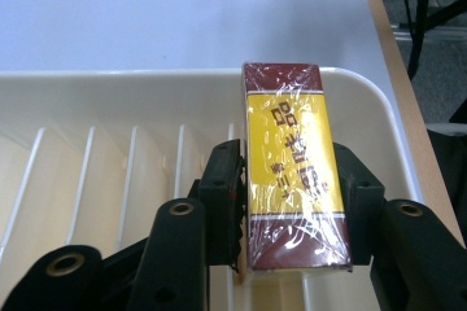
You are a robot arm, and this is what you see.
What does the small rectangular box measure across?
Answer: roughly 2.0cm
